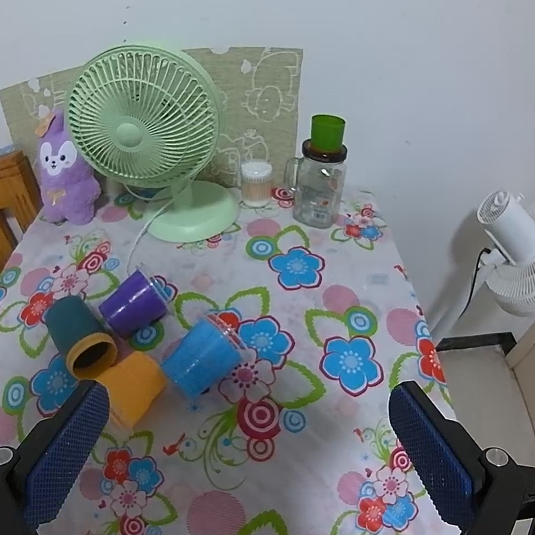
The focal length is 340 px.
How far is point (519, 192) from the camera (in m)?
0.644
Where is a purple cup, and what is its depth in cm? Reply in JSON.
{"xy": [136, 304], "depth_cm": 39.8}
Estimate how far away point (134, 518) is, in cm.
27.4
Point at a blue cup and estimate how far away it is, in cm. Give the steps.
Location: (203, 358)
Opposite edges: (183, 337), (223, 376)
Apparent size = sqrt((223 - 183)^2 + (376 - 337)^2) = 56 px
True size ≈ 6.0 cm
Distance = focal length * true size / apparent size = 340 * 6.0 / 56 = 36.4 cm
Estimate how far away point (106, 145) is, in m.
0.393
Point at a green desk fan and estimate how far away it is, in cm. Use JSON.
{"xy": [142, 112], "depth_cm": 35.2}
